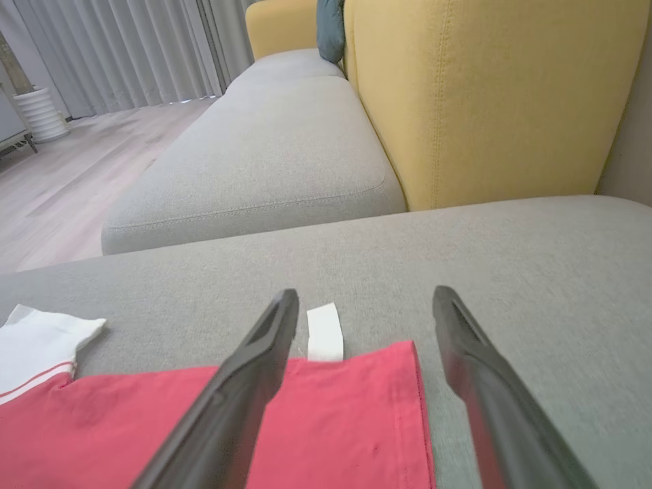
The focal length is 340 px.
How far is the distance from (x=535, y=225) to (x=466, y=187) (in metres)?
0.17

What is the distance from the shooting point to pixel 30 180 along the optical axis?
6.965ft

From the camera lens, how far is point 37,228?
1.52 metres

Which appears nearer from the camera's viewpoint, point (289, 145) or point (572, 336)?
point (572, 336)

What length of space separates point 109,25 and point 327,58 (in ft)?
8.57

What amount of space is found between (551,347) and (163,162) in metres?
0.79

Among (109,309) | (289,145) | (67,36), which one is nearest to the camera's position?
(109,309)

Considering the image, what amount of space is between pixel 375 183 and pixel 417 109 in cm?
14.5

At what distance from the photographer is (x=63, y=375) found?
0.26m

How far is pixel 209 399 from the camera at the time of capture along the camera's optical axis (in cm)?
6.9

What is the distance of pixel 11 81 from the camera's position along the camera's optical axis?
2762 mm

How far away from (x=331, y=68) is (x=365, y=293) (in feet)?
5.27

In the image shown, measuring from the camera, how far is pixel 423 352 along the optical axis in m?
0.23

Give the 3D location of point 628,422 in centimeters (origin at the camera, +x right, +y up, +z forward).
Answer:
(18.2, -10.7, 17.1)

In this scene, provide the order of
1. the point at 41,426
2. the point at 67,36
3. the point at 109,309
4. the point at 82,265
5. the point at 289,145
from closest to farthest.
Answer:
the point at 41,426, the point at 109,309, the point at 82,265, the point at 289,145, the point at 67,36

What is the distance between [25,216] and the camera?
5.408 feet

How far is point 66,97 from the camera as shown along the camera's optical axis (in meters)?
3.53

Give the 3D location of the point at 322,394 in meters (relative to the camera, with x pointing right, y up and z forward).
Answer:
(-0.002, -0.099, 0.215)

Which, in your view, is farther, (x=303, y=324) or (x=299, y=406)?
(x=303, y=324)

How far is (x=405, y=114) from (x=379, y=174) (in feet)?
0.36

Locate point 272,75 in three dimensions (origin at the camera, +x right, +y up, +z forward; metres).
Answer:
(-0.239, 0.773, 1.618)

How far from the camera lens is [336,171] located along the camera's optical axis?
2.036 feet

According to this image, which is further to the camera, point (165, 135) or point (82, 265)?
point (165, 135)
